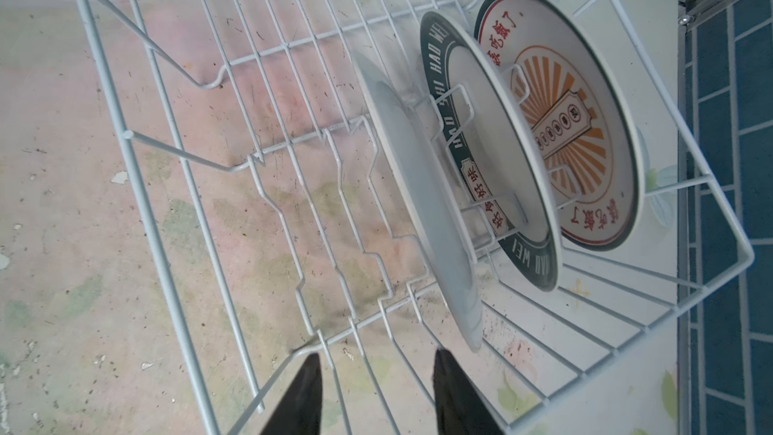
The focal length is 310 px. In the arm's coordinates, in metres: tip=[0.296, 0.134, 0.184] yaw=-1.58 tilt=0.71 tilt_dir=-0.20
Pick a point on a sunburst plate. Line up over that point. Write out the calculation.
Sunburst plate: at (582, 132)
Going straight down, the gripper lands at: (339, 304)
Gap right in the picture: about 0.144 m
Gap up in the picture: about 0.104 m
Picture right, in the arm's axes = (cos(yaw), sin(yaw)) = (cos(-1.58), sin(-1.58)) = (-0.009, -1.000)
Picture up, in the arm's axes = (-sin(yaw), cos(yaw)) = (1.000, -0.009)
Move = gap right * picture right + gap up * picture up = 0.144 * (-0.009, -1.000) + 0.104 * (1.000, -0.009) = (0.103, -0.145) m
New position = tip + move = (0.296, 0.134) + (0.103, -0.145) = (0.399, -0.011) m
Distance to move = sqrt(0.103^2 + (-0.145)^2) = 0.178 m
Lined up before the move (within 0.02 m)? 0.178 >= 0.02, so no
